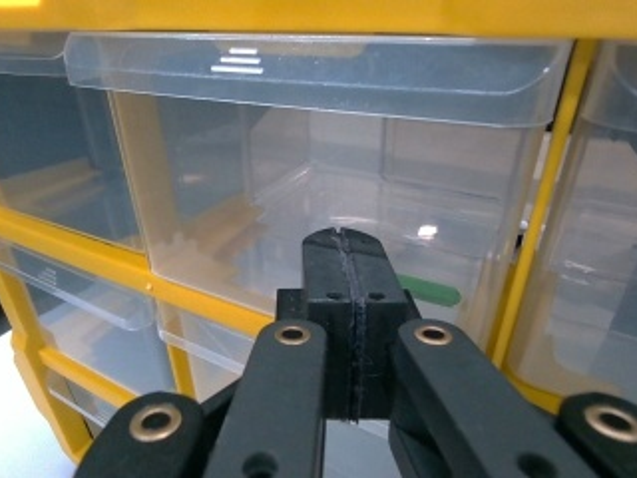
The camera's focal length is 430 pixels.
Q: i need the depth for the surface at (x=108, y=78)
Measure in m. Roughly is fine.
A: About 0.12 m
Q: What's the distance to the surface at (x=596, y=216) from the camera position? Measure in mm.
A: About 89 mm
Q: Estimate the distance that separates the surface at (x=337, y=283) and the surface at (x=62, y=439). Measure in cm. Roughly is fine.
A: About 30 cm
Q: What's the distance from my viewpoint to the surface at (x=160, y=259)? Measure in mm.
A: About 161 mm
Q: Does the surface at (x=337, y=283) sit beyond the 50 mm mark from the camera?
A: Yes
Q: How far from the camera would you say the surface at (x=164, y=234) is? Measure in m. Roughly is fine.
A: About 0.16 m
